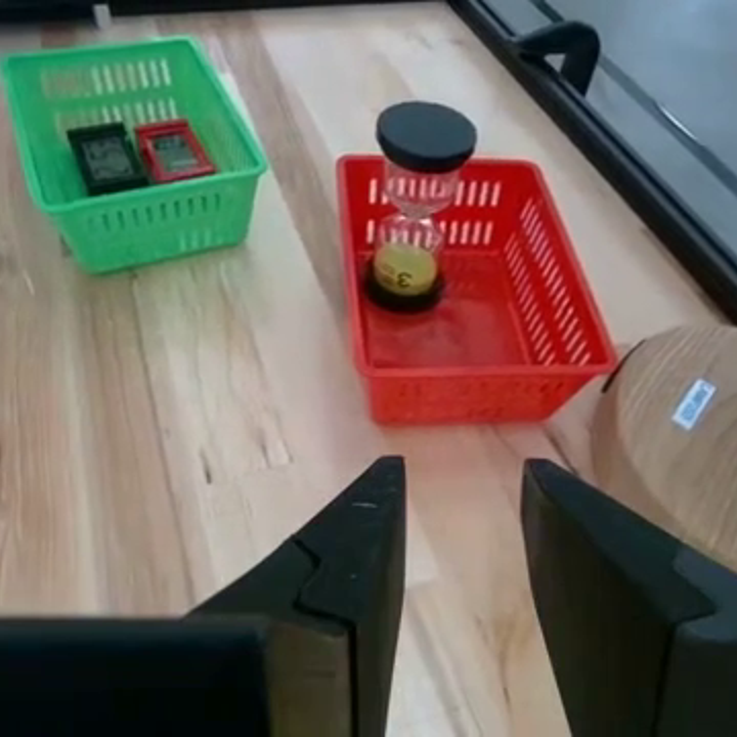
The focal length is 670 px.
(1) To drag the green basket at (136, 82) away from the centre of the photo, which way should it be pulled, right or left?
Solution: Left
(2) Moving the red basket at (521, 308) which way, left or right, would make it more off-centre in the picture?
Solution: Right
